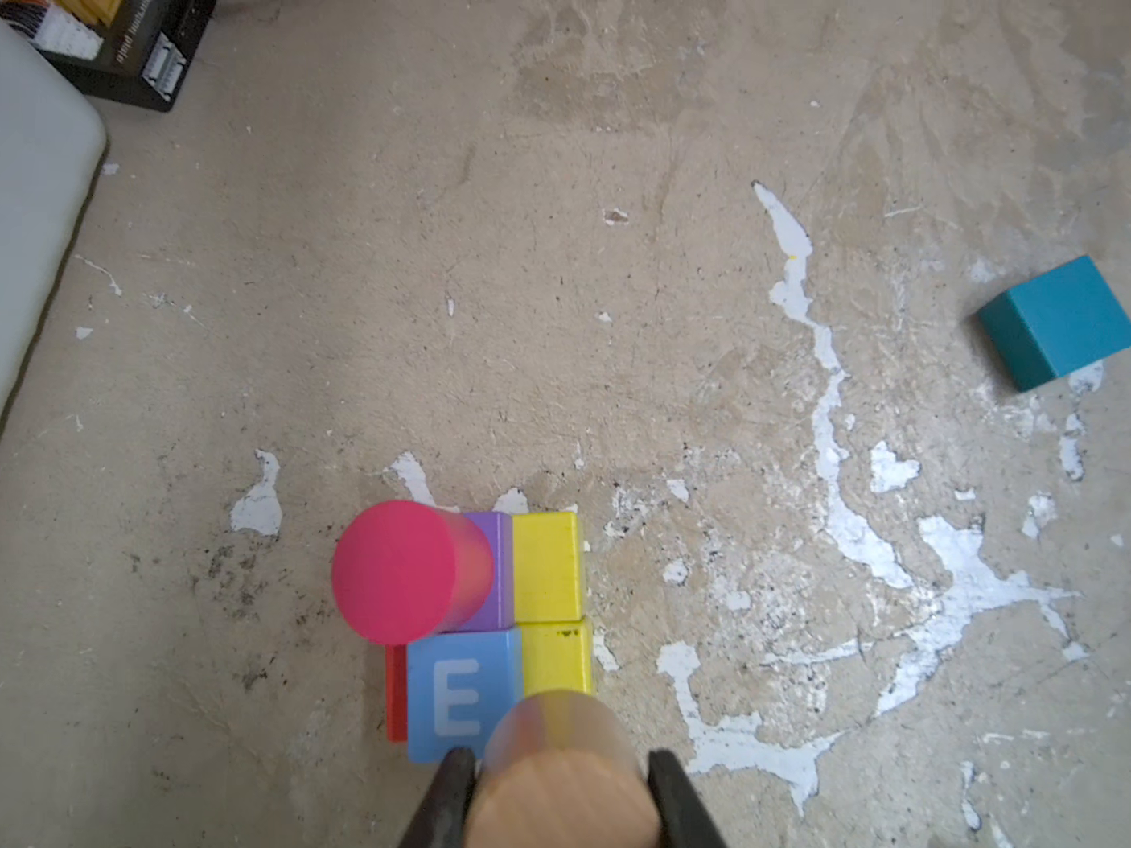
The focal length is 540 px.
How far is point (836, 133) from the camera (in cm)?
20.1
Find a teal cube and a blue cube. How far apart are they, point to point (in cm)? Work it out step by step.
Teal cube: at (1058, 323), depth ~ 16.8 cm
Blue cube: at (462, 668), depth ~ 14.3 cm
Difference in the image plane ~ 20.3 cm
Depth difference = 16.8 - 14.3 = 2.5 cm
Straight-line distance = sqrt(difference in the image plane**2 + depth difference**2) = sqrt(20.3**2 + 2.5**2) = 20.5 cm
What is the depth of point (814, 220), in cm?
19.7
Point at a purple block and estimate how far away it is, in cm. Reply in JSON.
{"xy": [495, 615], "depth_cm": 14.5}
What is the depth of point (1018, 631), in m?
0.169
